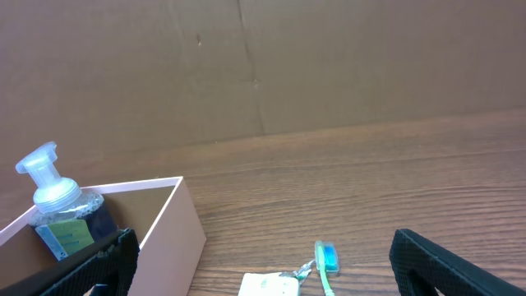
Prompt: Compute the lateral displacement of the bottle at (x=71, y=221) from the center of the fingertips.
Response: 21.3 centimeters to the left, roughly.

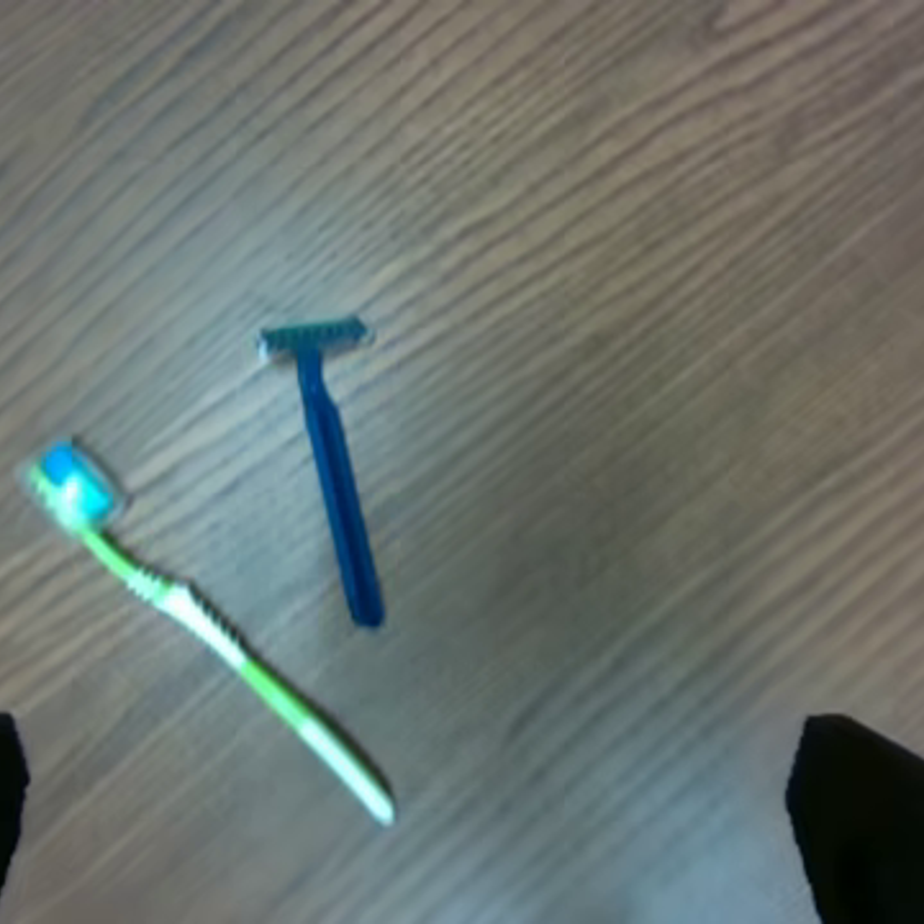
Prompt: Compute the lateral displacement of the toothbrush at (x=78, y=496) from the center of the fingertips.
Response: 11.6 centimeters to the left, roughly.

